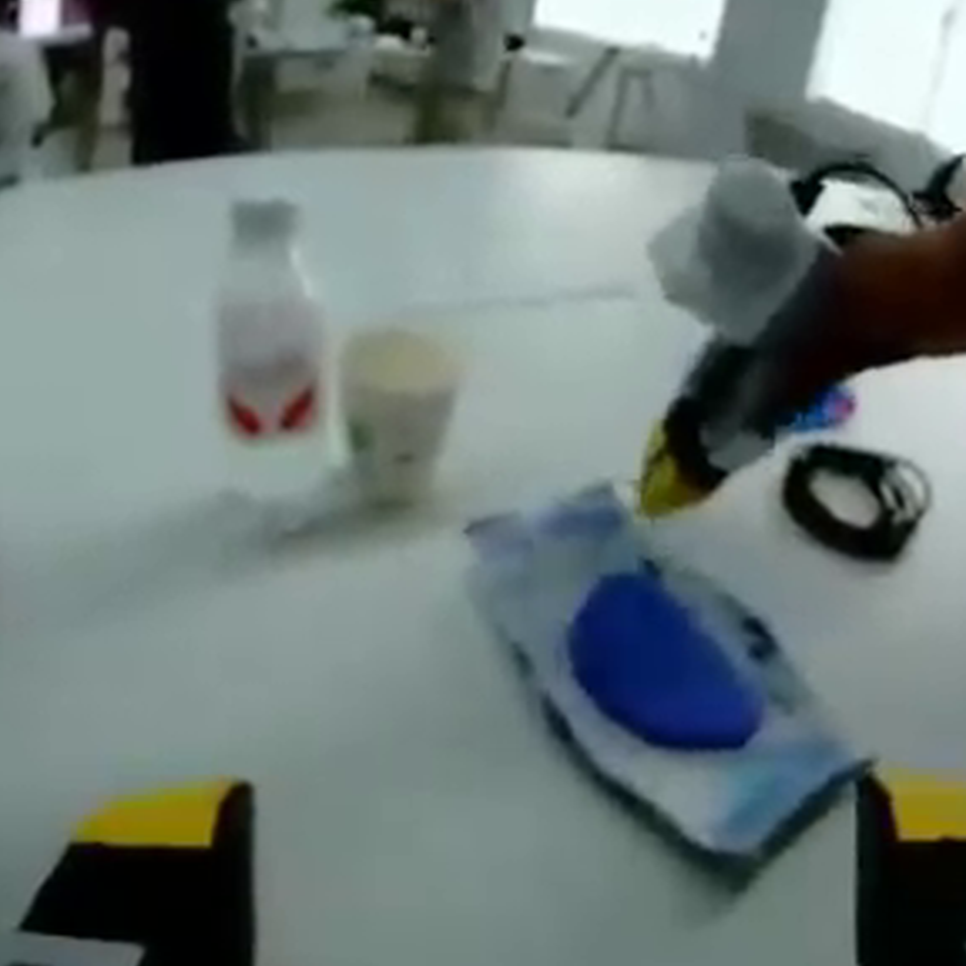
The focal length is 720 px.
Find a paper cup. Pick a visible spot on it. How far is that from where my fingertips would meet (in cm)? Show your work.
Where the fingertips would meet: at (543, 753), depth ≈ 12.4 cm
Paper cup: at (394, 377), depth ≈ 35.5 cm
Ahead = object depth − fingertip depth = 35.5 − 12.4 = 23.1 cm
Right of the fingertips ≈ -8.1 cm
Down from the fingertips ≈ -10.2 cm
Total distance = √(ahead² + right² + down²) = √(23.1² + (-8.1)² + (-10.2)²) = 26.5 cm
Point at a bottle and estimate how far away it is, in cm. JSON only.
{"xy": [270, 320], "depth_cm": 29.3}
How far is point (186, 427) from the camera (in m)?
0.416
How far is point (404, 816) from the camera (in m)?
0.256
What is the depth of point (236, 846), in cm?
8.6
